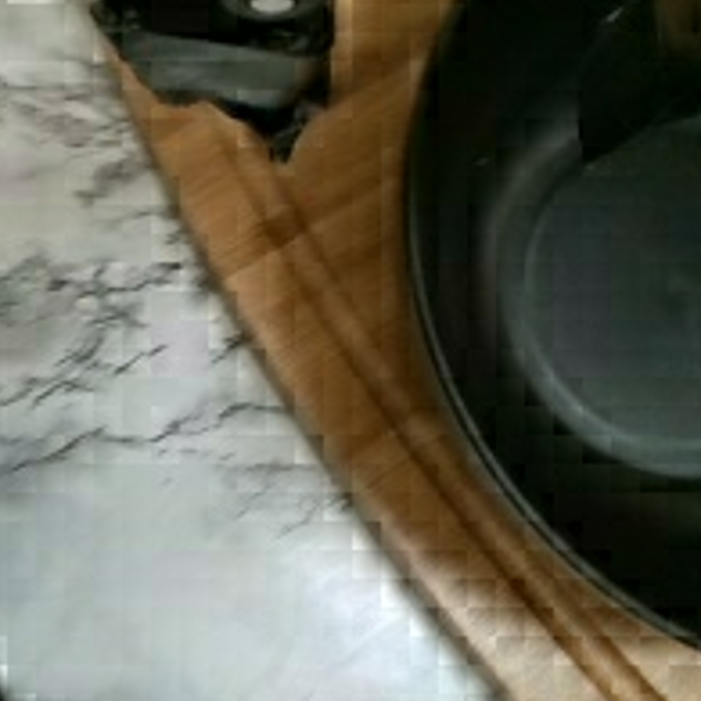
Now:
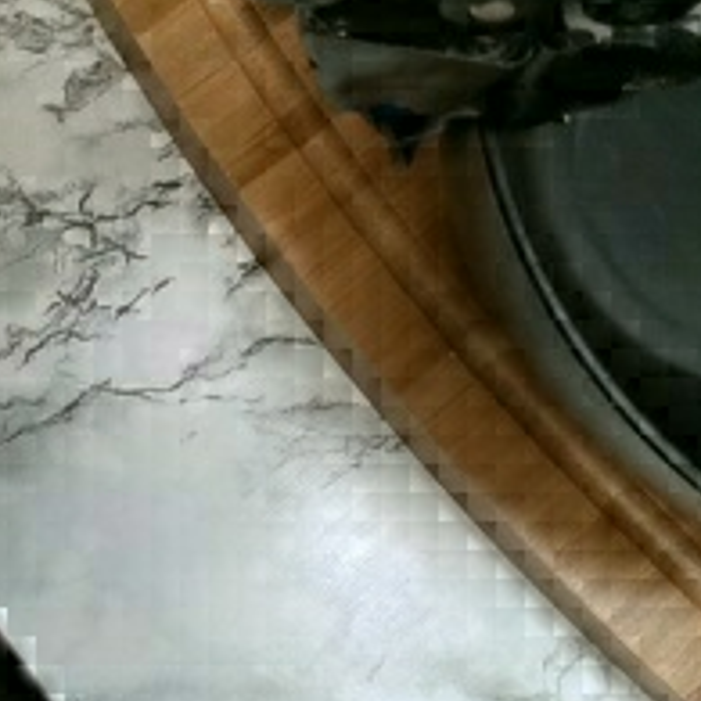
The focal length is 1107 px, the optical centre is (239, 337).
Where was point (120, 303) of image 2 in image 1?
[119, 363]
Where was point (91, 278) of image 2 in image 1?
[97, 340]
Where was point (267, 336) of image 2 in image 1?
[241, 402]
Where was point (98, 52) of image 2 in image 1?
[125, 150]
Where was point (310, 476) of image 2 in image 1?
[265, 527]
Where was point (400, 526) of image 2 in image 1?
[339, 579]
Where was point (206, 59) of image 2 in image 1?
[211, 167]
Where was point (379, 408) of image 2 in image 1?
[330, 470]
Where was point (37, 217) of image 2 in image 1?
[58, 285]
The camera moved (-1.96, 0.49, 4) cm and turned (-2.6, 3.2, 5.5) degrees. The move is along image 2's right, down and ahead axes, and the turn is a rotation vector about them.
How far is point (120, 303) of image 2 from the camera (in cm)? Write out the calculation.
Same point in image 1: (119, 363)
Lens distortion: small
With the camera's turn undone = (119, 363) rotated by (2.6, -3.2, -5.5) degrees = (57, 327)
Shift in x = 57 − 120 = -63 px
Pixels from centre = 57 − 239 = -182 px
Depth = (focal length × move right − pixels from centre × move ahead) / shift = (1107 × (-1.96) − (-182) × 4) / (-63) = (-2169.72 − (-728)) / (-63) = -1441.72 / (-63) = 22.9 cm
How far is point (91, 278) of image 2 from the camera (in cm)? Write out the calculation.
Same point in image 1: (97, 340)
Lens distortion: small
With the camera's turn undone = (97, 340) rotated by (2.6, -3.2, -5.5) degrees = (32, 306)
Shift in x = 32 − 91 = -59 px
Pixels from centre = 32 − 239 = -207 px
Depth = (focal length × move right − pixels from centre × move ahead) / shift = (1107 × (-1.96) − (-207) × 4) / (-59) = (-2169.72 − (-828)) / (-59) = -1341.72 / (-59) = 22.7 cm
